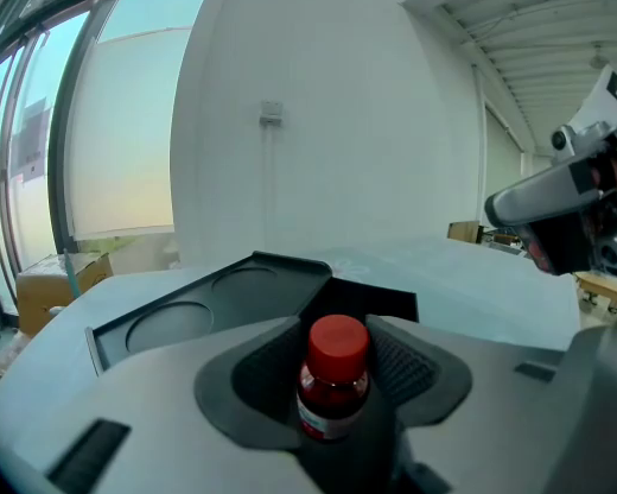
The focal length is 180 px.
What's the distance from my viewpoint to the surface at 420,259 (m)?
0.433 m.
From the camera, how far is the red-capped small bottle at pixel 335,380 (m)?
0.079 m.
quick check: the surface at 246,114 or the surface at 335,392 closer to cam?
The surface at 335,392.
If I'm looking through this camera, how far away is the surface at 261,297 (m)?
0.194 m.
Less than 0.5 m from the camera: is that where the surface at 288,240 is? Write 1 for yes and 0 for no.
0
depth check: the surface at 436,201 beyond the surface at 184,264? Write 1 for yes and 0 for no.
1
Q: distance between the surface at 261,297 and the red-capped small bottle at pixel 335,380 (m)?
0.132 m.
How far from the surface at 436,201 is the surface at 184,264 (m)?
1.439 m.
